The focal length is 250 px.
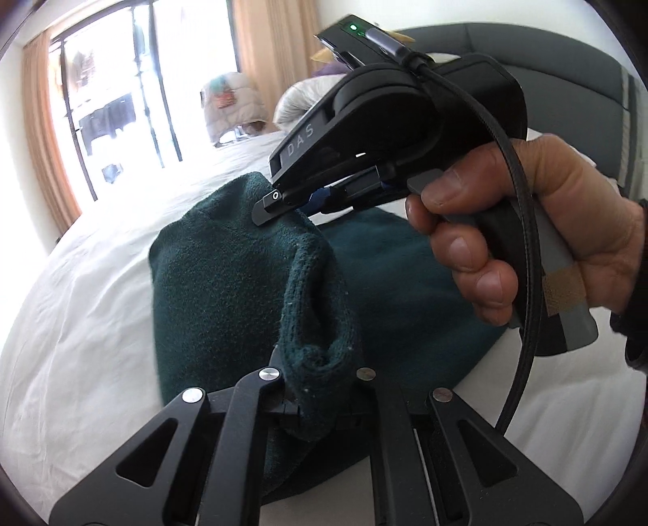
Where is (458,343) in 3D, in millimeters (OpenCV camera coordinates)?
(91, 55, 137)

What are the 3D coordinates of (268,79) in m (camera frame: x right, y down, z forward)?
(-0.425, -1.514, 1.692)

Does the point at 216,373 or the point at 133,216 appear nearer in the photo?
the point at 216,373

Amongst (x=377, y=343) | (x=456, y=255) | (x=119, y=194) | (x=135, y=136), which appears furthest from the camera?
(x=135, y=136)

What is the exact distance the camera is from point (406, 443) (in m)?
0.044

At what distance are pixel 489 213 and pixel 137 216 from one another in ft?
2.022

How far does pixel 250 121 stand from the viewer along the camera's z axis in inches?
66.32

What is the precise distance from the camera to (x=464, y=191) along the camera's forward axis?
7.9 cm

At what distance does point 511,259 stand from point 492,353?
8.7 cm

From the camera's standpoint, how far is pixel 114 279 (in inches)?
10.26

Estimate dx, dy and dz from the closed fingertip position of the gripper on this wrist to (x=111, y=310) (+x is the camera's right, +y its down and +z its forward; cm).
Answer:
(-24.1, 2.7, 8.0)

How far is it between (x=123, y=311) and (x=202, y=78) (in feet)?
7.719

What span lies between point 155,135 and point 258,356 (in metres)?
2.449

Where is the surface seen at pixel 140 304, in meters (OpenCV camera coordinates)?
(-0.194, 0.050, 0.218)

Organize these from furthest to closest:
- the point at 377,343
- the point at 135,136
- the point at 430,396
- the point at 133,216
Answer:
1. the point at 135,136
2. the point at 133,216
3. the point at 377,343
4. the point at 430,396

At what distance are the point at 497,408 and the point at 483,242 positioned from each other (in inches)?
4.08

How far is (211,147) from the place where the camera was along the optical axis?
1701mm

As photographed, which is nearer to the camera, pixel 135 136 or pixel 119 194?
pixel 119 194

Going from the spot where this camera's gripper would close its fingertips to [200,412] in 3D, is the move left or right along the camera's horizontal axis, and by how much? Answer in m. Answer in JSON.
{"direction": "left", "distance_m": 0.033}

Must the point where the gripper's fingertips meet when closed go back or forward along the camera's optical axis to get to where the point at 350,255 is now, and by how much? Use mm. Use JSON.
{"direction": "forward", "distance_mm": 92}

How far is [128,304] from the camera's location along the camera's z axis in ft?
0.717

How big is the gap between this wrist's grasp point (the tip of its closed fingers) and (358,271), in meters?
0.084

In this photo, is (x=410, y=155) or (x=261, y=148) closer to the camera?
(x=410, y=155)

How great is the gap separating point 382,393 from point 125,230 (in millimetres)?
552

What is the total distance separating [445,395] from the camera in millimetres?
62

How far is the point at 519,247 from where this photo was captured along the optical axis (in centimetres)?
7.7

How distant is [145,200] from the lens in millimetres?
551
